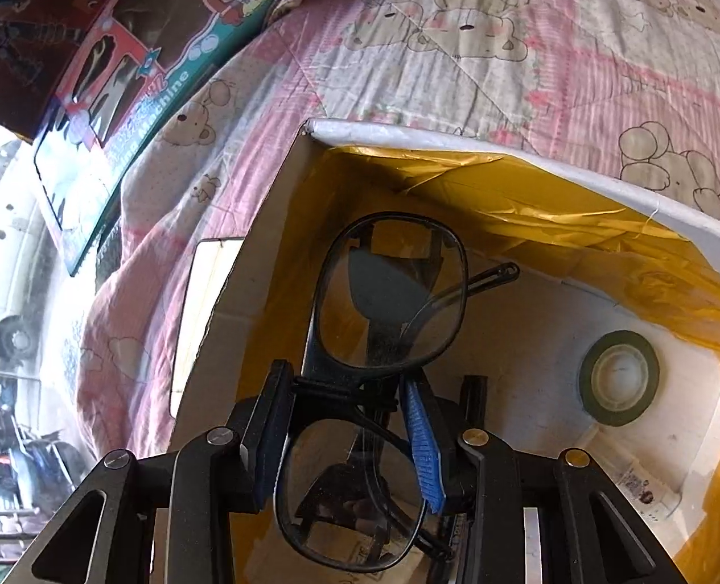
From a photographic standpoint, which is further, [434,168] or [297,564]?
[297,564]

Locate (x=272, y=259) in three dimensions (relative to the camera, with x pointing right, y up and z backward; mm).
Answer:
(-31, 12, -123)

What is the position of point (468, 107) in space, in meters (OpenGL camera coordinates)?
(0.078, 0.129, -0.214)

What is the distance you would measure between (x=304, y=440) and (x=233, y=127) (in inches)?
13.35

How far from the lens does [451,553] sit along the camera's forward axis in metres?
0.152

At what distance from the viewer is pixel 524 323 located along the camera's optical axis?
174 millimetres

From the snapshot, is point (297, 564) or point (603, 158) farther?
point (297, 564)

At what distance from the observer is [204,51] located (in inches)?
11.64

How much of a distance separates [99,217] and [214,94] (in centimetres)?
22.7

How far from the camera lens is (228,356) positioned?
0.122m

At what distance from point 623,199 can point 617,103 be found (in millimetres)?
182

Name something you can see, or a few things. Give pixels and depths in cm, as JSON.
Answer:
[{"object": "yellow-lined box", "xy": [554, 198], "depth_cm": 8.1}]

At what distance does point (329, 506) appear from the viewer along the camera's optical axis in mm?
104

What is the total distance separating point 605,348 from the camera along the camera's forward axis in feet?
0.478

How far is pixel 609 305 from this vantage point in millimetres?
150

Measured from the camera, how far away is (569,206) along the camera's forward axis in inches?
3.17

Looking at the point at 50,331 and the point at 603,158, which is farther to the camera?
the point at 50,331

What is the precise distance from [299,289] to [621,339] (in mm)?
160
